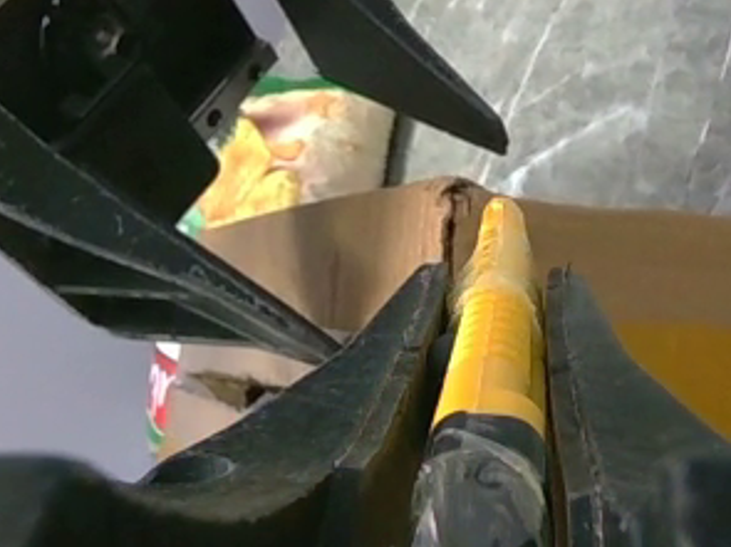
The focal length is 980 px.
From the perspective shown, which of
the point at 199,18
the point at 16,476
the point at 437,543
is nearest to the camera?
the point at 16,476

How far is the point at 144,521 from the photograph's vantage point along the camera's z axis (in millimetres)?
43

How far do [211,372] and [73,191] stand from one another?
0.403ft

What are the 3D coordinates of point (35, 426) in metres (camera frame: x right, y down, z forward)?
(-0.264, 0.122, 0.867)

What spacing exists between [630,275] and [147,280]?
0.122 metres

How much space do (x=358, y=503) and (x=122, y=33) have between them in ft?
0.733

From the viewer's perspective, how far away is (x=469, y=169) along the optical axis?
0.489 m

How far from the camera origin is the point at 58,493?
3.7 cm

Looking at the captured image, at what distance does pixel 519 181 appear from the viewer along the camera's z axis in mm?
447

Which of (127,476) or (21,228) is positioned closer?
(21,228)

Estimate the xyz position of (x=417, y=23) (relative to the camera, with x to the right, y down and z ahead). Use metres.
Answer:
(0.030, -0.146, 0.561)

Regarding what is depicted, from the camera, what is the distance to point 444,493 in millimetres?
84

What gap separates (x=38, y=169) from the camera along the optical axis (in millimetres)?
233

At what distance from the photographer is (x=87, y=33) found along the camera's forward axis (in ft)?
0.868

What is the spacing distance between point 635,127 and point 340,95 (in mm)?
215

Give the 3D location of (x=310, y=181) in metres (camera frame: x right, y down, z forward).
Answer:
(-0.029, -0.051, 0.546)

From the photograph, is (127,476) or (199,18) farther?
(127,476)

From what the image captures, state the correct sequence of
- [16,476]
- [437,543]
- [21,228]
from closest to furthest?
1. [16,476]
2. [437,543]
3. [21,228]

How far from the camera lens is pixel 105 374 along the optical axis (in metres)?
0.872

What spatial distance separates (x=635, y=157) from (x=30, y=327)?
1.963 feet

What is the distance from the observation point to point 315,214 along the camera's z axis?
294mm

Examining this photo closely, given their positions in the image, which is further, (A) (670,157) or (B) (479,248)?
(A) (670,157)

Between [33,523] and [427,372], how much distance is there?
0.076 m
